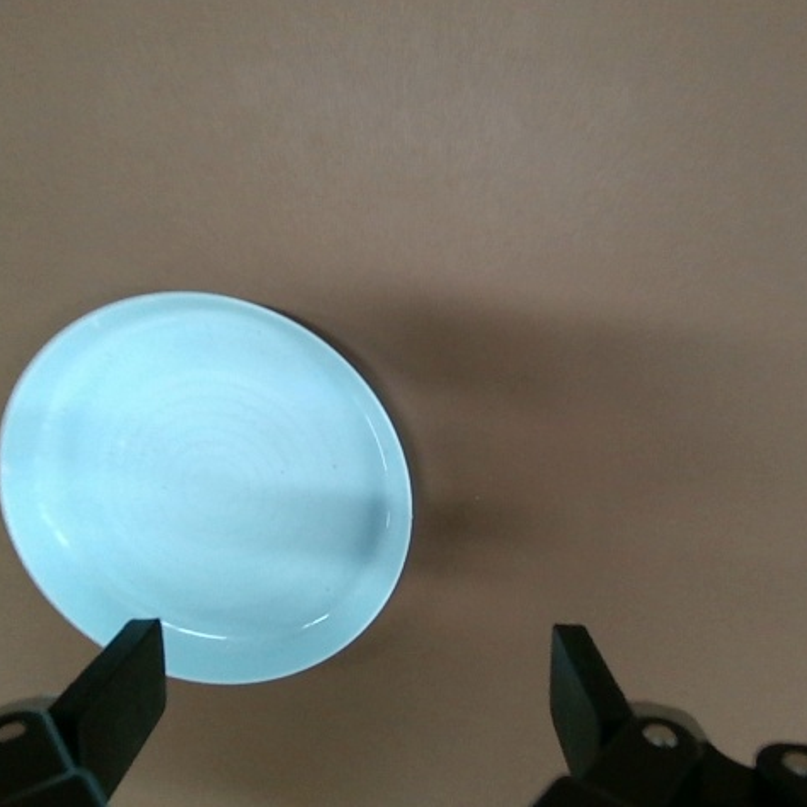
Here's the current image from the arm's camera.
Prompt: tool tip to the plate at 205,487, distance please
Measure in meters.
Response: Approximately 0.165 meters.

